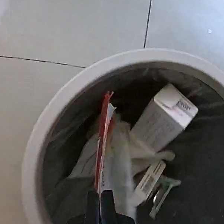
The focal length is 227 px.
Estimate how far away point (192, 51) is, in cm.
44.2
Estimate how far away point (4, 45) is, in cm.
41.0
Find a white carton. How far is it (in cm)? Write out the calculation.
Pixel: (166, 119)
Endpoints: (145, 107), (177, 135)
Span in the image = √((177 - 145)² + (135 - 107)²) = 43 px
Actual span ≈ 4.9 cm
Depth = focal length × actual span / span in the image = 227 × 4.9 / 43 = 25.9 cm
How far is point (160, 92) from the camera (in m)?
0.239
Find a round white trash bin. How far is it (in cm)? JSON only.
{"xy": [58, 104], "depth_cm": 20.1}
